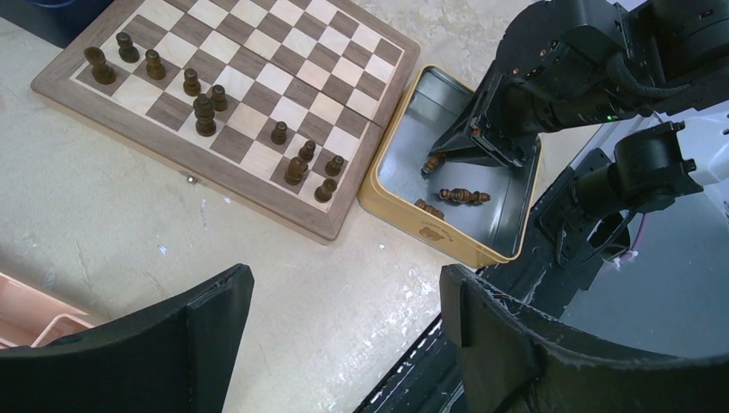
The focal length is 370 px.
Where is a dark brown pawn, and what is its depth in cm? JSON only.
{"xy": [102, 72], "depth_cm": 31.3}
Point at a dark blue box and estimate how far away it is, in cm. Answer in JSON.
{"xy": [54, 19], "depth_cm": 30.9}
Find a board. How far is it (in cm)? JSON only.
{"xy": [309, 64], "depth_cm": 40.5}
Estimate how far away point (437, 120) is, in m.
0.477
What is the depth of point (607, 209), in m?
0.477
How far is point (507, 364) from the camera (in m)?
0.084
